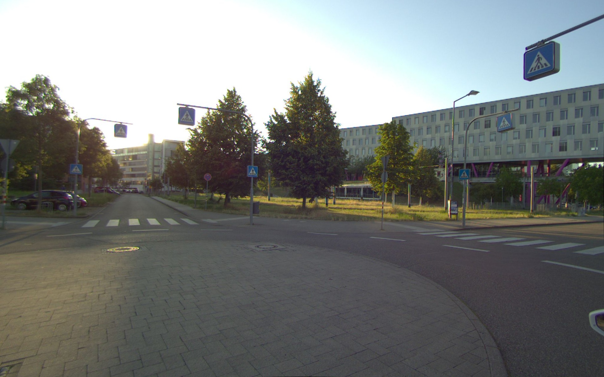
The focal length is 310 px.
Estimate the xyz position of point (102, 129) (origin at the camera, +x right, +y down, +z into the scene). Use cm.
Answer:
(-2116, -614, 3241)

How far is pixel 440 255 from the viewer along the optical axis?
8.45 metres

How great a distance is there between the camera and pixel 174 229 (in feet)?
45.7

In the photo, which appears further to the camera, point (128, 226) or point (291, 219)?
point (291, 219)

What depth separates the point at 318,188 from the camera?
23.2 m

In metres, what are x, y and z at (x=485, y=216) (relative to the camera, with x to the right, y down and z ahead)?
(14.64, 2.04, 25.04)

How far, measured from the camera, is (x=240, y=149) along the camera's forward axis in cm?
2777

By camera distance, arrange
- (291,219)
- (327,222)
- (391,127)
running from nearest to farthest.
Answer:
1. (327,222)
2. (291,219)
3. (391,127)

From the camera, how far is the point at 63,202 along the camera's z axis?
76.5 ft

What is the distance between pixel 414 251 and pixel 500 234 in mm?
7888

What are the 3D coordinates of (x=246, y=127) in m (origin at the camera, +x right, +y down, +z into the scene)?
(-5.68, -6.03, 30.67)

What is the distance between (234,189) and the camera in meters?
29.2

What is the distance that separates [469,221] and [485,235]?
6.81m

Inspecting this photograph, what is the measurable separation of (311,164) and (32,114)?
665 inches

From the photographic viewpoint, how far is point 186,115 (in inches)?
617

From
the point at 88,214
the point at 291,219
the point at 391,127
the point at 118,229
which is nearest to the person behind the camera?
the point at 118,229

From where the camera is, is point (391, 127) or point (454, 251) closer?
point (454, 251)

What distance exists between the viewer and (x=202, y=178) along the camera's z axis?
92.2 feet

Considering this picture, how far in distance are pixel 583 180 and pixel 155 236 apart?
61376 mm

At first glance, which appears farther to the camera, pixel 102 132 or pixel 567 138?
pixel 567 138

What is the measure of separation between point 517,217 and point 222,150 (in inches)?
1042

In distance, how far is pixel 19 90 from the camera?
17.5 m

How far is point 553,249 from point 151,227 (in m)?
15.6
